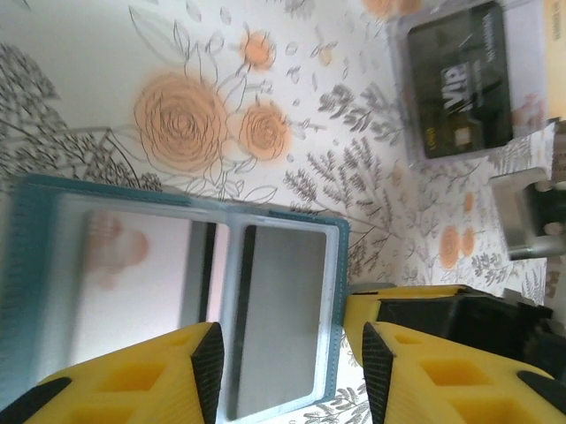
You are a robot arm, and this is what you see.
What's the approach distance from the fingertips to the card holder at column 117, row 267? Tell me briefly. 33 millimeters or so.
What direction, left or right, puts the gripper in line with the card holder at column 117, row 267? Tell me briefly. left
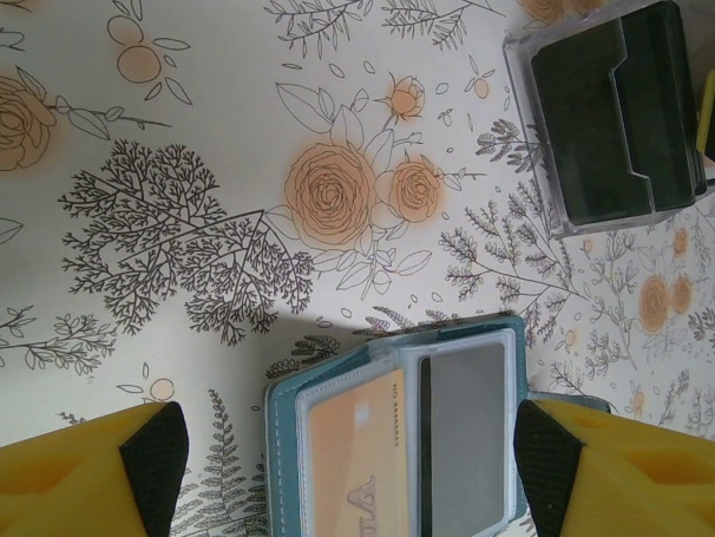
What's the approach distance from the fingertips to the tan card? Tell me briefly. 47 millimeters or so.
